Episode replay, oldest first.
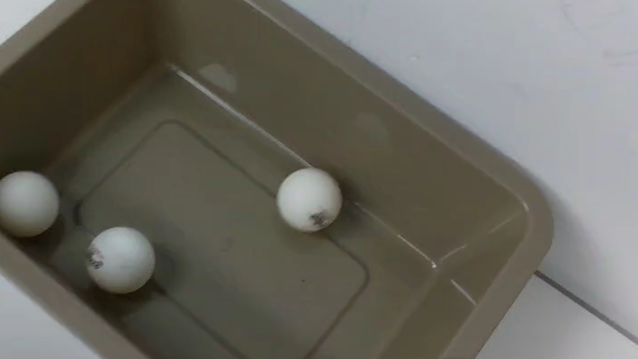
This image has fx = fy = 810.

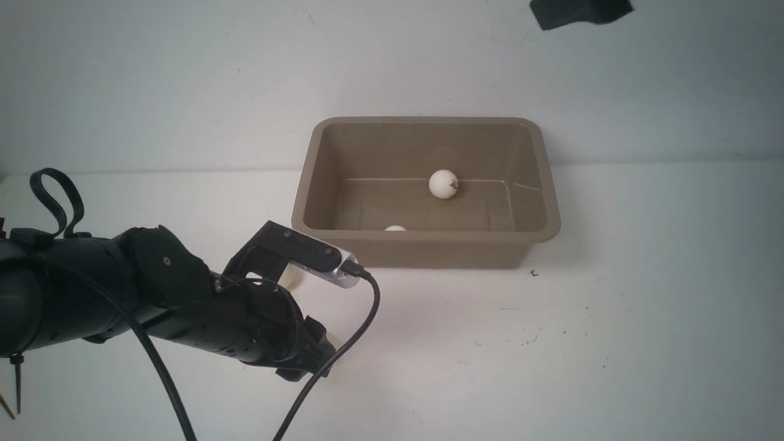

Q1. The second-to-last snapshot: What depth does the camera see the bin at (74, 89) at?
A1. About 50.1 cm

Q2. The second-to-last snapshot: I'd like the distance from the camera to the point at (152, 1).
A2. About 51.8 cm

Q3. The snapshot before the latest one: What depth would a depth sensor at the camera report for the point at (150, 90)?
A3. About 55.7 cm

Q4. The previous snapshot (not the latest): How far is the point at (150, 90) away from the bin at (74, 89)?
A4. About 6.7 cm

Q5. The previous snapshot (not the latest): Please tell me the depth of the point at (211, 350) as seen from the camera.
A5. About 48.6 cm

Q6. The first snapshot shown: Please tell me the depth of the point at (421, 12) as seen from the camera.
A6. About 44.1 cm

